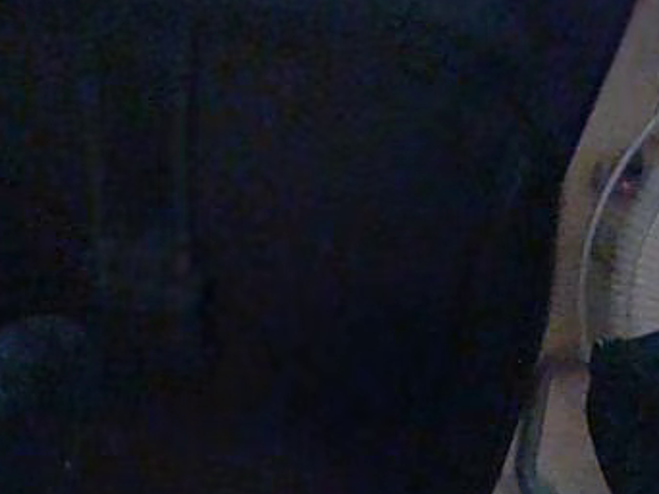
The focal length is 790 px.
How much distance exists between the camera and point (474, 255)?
1.221 ft

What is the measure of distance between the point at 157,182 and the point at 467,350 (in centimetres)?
18.4

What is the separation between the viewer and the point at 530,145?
0.34m

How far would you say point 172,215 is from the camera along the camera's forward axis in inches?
14.32

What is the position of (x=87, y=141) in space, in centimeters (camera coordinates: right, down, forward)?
(-10.6, -4.6, 34.1)

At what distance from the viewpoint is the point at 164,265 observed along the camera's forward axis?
0.38m

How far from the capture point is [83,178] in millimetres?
353

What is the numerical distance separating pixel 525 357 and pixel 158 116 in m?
0.24

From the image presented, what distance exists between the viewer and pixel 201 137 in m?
0.34

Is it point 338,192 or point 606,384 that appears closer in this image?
point 606,384

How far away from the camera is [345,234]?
364 mm

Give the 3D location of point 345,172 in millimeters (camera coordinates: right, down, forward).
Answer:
(7, -32, 344)

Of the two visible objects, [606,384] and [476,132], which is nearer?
[606,384]

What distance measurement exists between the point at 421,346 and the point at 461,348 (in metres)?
0.02

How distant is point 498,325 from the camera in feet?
1.34

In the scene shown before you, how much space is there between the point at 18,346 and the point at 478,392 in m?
0.39

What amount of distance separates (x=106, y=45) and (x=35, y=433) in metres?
0.27

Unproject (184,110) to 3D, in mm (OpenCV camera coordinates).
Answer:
(-61, -56, 329)

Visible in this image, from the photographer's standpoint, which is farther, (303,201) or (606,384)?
(303,201)

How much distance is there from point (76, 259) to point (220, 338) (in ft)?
0.28

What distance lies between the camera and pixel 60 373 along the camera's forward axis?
84 millimetres
